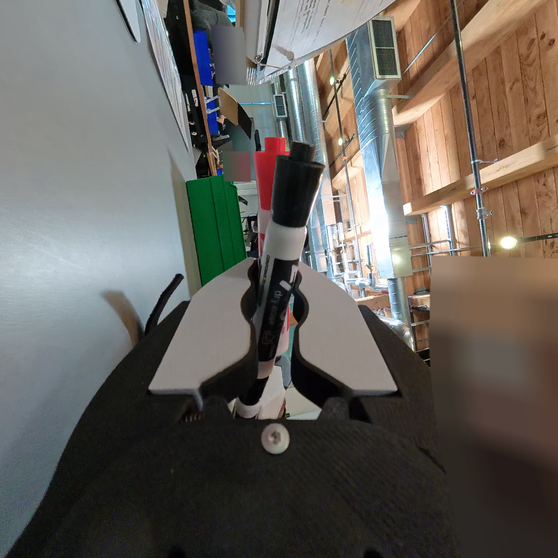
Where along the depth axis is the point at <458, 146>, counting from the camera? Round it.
Approximately 9 ft.
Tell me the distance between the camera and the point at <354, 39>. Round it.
Approximately 9 ft.
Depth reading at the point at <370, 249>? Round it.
Approximately 11 ft.
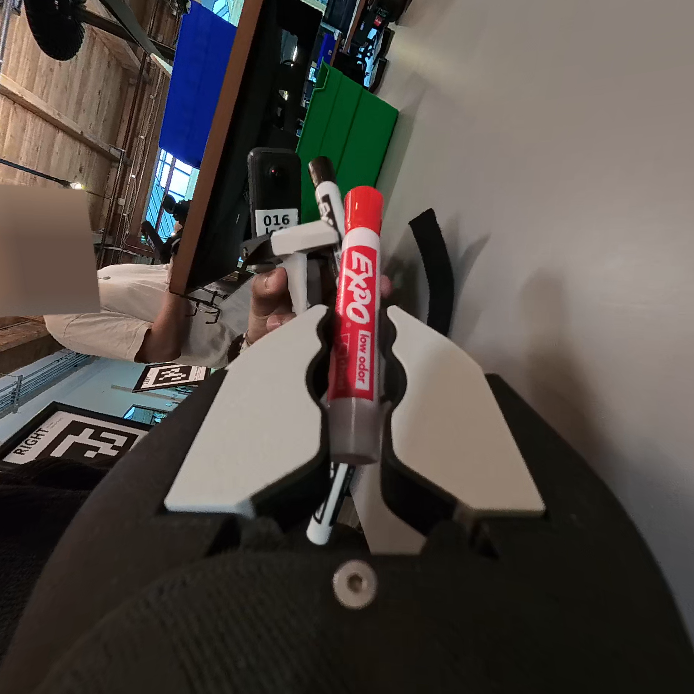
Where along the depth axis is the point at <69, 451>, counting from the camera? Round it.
Approximately 3 ft.
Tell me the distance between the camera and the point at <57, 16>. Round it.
Approximately 5 ft.
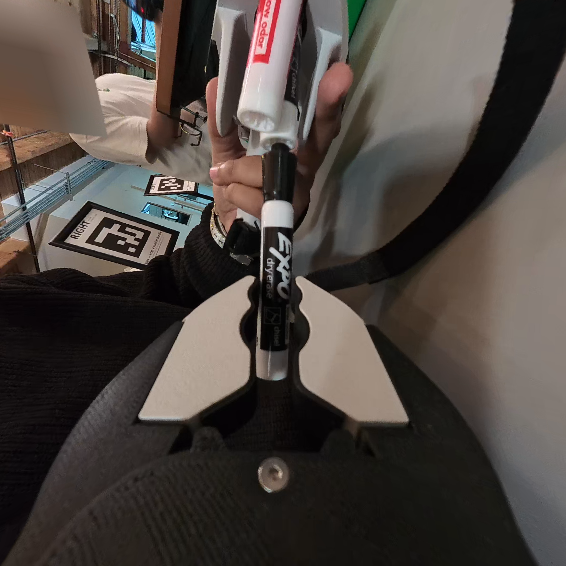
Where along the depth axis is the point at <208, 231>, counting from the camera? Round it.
Approximately 1 ft.
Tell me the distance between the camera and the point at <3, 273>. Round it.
Approximately 11 ft.
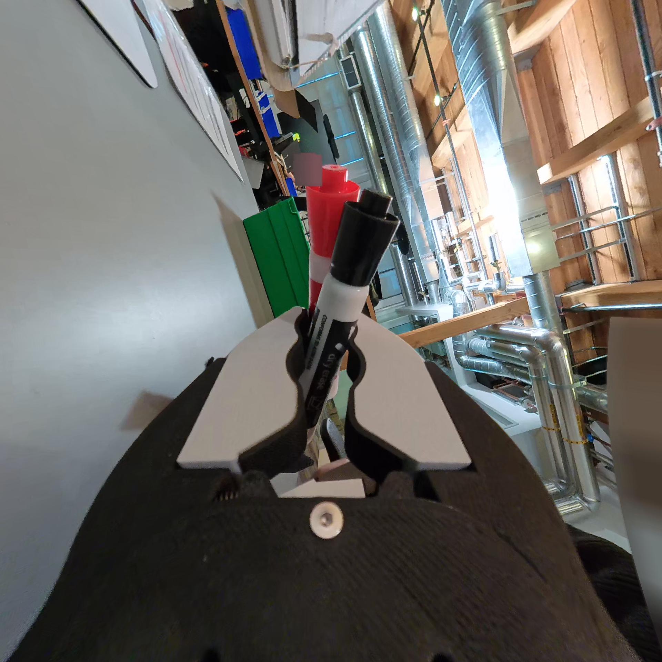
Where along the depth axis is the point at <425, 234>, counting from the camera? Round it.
Approximately 16 ft.
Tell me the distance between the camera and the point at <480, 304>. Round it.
Approximately 14 ft.
